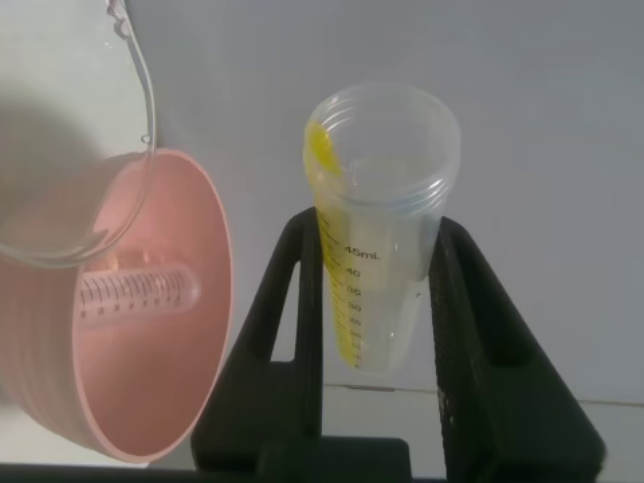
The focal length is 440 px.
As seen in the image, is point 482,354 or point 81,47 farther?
point 81,47

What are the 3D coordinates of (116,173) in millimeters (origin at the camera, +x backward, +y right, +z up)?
(-177, -82, 27)

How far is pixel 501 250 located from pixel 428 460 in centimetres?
22.7

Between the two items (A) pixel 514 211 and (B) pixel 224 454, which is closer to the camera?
(B) pixel 224 454

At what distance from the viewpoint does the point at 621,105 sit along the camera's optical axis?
26.8 cm

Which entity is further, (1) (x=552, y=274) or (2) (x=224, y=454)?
(1) (x=552, y=274)

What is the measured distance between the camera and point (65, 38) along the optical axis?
0.804ft

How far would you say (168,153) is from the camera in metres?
0.218

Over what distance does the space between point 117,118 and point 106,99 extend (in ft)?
0.044

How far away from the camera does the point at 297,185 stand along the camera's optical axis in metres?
0.325

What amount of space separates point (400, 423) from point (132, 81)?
0.361 metres

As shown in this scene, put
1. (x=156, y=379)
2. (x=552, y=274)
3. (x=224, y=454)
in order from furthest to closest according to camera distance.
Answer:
(x=552, y=274) > (x=156, y=379) > (x=224, y=454)

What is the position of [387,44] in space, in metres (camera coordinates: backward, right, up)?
(-0.276, 0.042, 0.125)

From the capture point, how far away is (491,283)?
9.3 centimetres

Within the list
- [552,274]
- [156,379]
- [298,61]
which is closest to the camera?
[156,379]

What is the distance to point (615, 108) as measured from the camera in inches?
10.61

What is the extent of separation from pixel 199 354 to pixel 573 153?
276 millimetres

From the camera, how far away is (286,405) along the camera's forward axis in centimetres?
7.1

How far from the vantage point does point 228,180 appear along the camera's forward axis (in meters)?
0.330

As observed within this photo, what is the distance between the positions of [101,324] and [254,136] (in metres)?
0.159

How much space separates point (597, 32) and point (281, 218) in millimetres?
239

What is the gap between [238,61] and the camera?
29.3 centimetres

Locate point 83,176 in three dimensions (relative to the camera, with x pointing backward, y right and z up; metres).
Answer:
(-0.185, -0.099, 0.027)
